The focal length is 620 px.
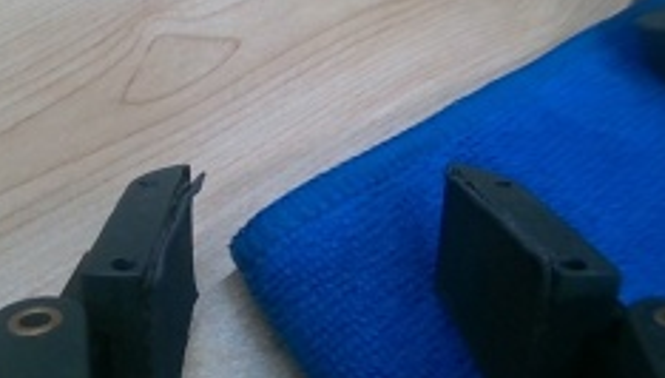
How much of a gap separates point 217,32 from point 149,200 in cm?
7.1

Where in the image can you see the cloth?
(646, 265)

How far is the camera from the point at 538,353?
75 millimetres

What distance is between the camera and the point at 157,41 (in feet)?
0.459

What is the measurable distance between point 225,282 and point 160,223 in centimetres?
4.4

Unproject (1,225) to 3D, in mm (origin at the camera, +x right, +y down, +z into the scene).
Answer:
(-65, 7, 115)

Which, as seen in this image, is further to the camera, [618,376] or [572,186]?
[572,186]

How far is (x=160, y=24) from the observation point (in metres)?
0.142

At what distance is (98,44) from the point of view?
137mm

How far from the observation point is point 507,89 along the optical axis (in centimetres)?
13.7

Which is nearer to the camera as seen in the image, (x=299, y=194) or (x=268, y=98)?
(x=299, y=194)

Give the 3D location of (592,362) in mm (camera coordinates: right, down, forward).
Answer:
(29, 20, 75)

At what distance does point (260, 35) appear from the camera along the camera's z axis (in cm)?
14.6

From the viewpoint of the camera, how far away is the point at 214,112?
135mm

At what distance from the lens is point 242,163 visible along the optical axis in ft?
0.430

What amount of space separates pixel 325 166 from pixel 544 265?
6.8cm

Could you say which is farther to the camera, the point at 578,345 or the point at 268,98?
the point at 268,98

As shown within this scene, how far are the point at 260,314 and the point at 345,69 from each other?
0.062m
